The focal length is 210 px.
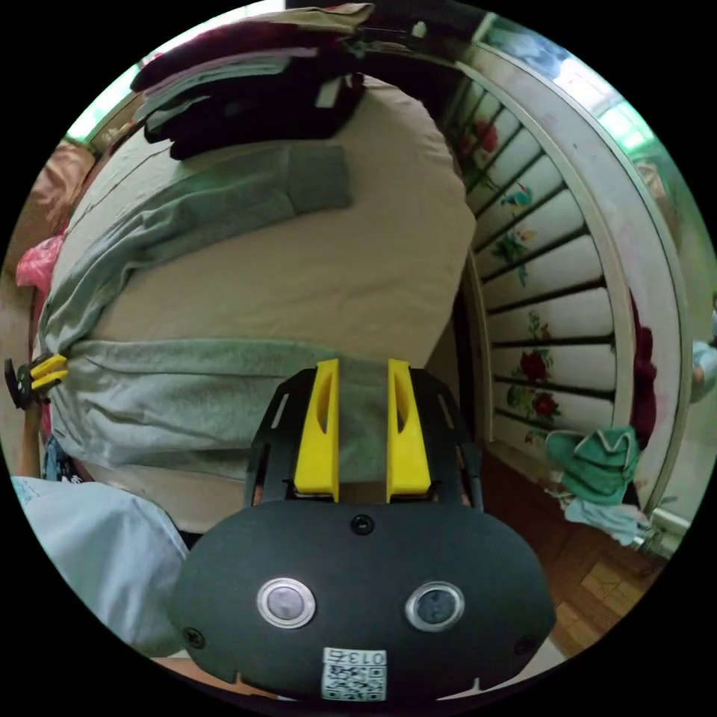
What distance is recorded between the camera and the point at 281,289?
0.233m

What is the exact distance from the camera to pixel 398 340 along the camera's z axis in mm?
248

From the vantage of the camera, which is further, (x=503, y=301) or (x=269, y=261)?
(x=503, y=301)

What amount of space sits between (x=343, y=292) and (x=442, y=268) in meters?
0.138

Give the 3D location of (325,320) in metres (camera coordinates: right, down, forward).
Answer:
(-0.041, -0.051, 0.239)

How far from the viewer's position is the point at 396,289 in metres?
0.246

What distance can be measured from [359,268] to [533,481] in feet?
3.230

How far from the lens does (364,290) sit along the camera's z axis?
241mm

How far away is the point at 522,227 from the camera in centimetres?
47.0

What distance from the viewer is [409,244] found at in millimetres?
246

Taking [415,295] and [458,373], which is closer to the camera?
[415,295]

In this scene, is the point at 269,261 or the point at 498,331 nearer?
the point at 269,261

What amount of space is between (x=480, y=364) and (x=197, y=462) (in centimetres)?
106.1

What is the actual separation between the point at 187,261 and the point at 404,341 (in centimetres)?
32.7

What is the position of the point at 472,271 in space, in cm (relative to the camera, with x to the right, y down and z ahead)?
(49.6, -41.0, 79.8)

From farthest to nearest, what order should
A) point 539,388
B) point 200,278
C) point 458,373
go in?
1. point 458,373
2. point 539,388
3. point 200,278

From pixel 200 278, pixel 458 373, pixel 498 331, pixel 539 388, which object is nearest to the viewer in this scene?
pixel 200 278

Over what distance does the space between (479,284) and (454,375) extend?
550 millimetres

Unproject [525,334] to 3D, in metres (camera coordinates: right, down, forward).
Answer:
(0.563, -0.099, 0.579)

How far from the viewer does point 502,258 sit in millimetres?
612

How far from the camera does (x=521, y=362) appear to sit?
0.613 m

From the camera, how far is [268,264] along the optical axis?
230 millimetres

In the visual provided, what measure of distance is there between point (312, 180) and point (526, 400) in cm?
84.7
